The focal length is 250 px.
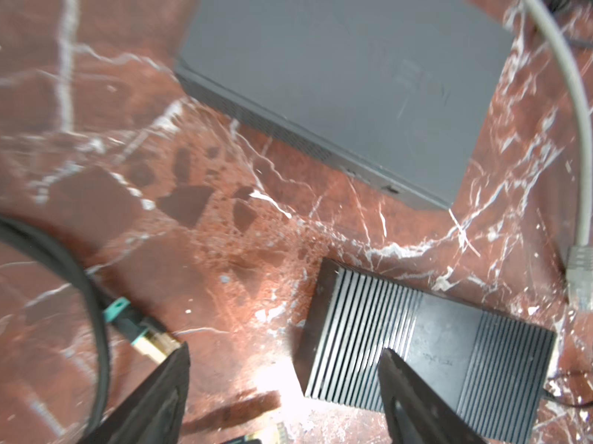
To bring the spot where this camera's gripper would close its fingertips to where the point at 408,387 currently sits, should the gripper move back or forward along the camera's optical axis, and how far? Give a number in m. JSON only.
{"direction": "back", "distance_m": 0.020}

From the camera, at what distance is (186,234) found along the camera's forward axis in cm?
14.2

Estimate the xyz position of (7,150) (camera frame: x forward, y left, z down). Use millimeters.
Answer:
(124, 154, -36)

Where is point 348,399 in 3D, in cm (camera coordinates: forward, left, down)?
(13.2, -2.7, 8.7)

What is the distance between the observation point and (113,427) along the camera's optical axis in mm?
59

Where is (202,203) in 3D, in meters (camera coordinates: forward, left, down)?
(0.143, 0.055, -0.010)

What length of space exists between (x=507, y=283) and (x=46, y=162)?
0.295 m

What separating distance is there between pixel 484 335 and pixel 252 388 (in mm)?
138

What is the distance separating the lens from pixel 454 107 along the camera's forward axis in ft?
0.464

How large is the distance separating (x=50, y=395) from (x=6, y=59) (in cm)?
17.2

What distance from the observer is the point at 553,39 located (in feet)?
0.584

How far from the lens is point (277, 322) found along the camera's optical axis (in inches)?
6.00

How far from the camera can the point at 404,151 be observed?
0.136m

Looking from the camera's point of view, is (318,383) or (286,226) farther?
(286,226)

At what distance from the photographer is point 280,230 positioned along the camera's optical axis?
0.151 metres

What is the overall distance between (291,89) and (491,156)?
0.145m

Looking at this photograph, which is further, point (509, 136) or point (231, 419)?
point (509, 136)

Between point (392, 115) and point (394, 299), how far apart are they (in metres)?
0.092

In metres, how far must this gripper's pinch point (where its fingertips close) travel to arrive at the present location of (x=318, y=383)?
0.047

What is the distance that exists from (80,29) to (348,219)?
181 mm

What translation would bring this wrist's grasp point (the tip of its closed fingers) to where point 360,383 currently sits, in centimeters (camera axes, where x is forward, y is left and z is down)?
(4.1, -3.9, 3.0)

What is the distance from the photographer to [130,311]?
0.130m

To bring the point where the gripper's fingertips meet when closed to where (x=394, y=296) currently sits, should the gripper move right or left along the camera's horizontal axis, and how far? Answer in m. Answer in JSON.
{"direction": "right", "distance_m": 0.058}

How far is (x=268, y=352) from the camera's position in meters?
0.152
